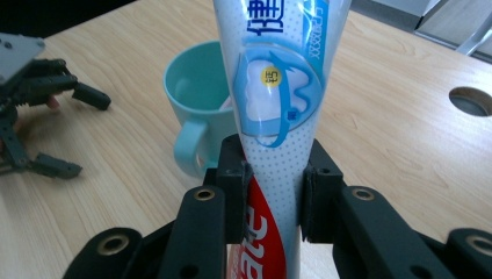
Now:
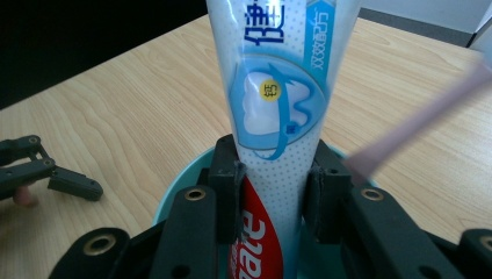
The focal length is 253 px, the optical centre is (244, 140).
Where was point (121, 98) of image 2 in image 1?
[114, 45]
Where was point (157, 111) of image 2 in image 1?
[144, 54]
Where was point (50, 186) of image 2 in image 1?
[74, 96]
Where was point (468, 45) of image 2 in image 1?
[416, 28]
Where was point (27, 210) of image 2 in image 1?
[53, 117]
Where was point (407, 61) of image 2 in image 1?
hidden
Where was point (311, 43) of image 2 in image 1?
moved
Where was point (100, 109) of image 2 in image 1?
[97, 53]
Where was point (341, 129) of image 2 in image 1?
hidden
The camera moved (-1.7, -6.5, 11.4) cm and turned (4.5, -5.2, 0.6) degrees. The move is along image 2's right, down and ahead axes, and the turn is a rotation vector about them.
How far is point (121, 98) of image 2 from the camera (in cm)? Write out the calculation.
Match in image 1: (114, 45)
Lens distortion: small
With the camera's turn undone = (114, 45) rotated by (-4.5, 5.2, -0.6) degrees = (144, 72)
Shift in y = 72 - 98 = -26 px
Pixels from centre = 72 - 140 = -68 px
Depth = (focal length * move down - pixels from centre * move ahead) / shift = (253 * (-6.5) - (-68) * 11.4) / (-26) = (-1644.5 - (-775.2)) / (-26) = -869.3 / (-26) = 33.4 cm
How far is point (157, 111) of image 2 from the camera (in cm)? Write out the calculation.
Match in image 1: (144, 54)
Lens distortion: small
With the camera's turn undone = (144, 54) rotated by (-4.5, 5.2, -0.6) degrees = (171, 79)
Shift in y = 79 - 111 = -32 px
Pixels from centre = 79 - 140 = -61 px
Depth = (focal length * move down - pixels from centre * move ahead) / shift = (253 * (-6.5) - (-61) * 11.4) / (-32) = (-1644.5 - (-695.4)) / (-32) = -949.1 / (-32) = 29.7 cm
